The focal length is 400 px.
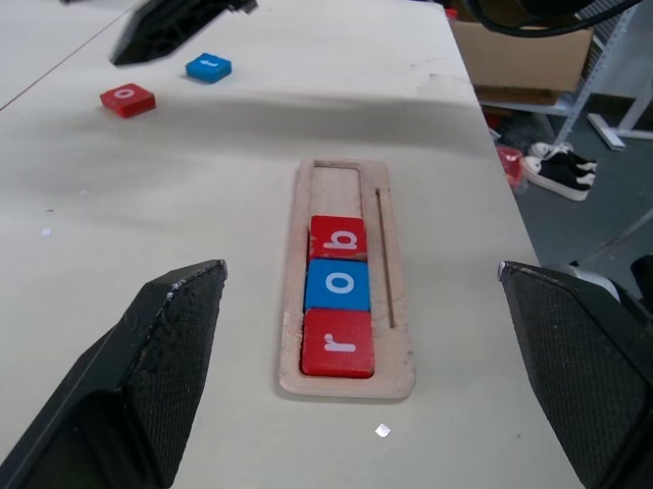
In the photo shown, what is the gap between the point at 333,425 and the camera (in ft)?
0.528

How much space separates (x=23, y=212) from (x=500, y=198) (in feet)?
0.970

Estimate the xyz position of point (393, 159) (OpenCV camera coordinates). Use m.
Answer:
(0.048, -0.065, 0.295)

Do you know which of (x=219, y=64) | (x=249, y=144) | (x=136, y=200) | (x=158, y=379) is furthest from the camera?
(x=219, y=64)

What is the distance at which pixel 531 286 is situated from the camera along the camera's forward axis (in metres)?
0.089

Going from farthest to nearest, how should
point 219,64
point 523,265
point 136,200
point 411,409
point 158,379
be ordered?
point 219,64 → point 136,200 → point 411,409 → point 523,265 → point 158,379

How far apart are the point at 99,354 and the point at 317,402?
11.9cm

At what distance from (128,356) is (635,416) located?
0.078 metres

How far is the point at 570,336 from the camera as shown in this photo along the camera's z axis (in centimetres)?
7.5

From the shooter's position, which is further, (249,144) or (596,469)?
(249,144)

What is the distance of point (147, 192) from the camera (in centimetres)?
24.6

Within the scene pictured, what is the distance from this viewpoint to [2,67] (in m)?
0.339

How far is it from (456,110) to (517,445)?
290 mm

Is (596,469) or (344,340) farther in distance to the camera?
(344,340)

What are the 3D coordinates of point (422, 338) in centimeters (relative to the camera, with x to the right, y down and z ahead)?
(4.5, 4.3, 19.3)

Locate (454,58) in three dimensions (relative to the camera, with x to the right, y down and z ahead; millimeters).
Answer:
(143, -215, 450)

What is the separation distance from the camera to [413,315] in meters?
0.201

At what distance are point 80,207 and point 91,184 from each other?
2.1 cm

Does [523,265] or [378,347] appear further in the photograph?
[378,347]

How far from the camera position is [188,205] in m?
0.240

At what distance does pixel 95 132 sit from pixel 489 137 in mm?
306

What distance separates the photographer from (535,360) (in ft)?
0.281

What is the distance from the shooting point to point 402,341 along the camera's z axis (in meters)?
0.186
